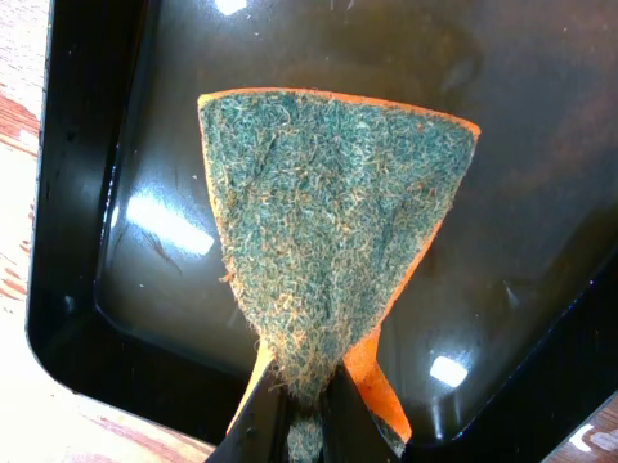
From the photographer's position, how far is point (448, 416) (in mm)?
184

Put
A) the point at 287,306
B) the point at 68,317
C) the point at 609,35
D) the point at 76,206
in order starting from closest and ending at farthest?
1. the point at 287,306
2. the point at 609,35
3. the point at 76,206
4. the point at 68,317

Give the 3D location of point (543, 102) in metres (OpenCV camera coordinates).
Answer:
(0.072, -0.040, 0.128)

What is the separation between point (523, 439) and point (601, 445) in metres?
0.073

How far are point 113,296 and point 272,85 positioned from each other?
0.113 m

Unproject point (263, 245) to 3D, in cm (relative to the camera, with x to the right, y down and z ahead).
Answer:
(-0.9, 0.3, 8.2)

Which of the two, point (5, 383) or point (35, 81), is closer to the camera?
point (35, 81)

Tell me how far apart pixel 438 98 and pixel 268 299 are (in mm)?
89

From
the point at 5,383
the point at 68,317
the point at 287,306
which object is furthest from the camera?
the point at 5,383

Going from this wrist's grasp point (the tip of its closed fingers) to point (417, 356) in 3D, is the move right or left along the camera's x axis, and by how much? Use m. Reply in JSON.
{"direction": "right", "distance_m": 0.047}

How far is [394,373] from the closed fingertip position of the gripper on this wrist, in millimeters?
97

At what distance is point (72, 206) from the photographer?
14.1 centimetres

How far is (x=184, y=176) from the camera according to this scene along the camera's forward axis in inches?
6.06

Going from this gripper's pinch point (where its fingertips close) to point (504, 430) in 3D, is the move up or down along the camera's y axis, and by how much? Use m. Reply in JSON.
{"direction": "down", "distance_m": 0.044}

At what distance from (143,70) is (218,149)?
0.244 feet

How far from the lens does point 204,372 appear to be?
0.603ft

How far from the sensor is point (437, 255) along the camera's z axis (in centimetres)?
15.5

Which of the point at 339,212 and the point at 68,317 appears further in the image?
the point at 68,317

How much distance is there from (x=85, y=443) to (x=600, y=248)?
0.279 m

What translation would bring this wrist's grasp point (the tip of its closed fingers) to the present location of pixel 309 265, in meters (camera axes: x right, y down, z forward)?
(0.001, -0.027, -0.014)

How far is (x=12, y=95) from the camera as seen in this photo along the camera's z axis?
0.156 metres

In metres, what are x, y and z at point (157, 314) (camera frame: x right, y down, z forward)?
(-0.066, 0.036, 0.182)

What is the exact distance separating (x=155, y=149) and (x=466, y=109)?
108 mm

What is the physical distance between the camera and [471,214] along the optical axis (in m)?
0.146

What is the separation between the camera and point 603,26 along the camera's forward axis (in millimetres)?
118

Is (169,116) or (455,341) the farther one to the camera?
(455,341)

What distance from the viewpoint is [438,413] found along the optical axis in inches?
7.29
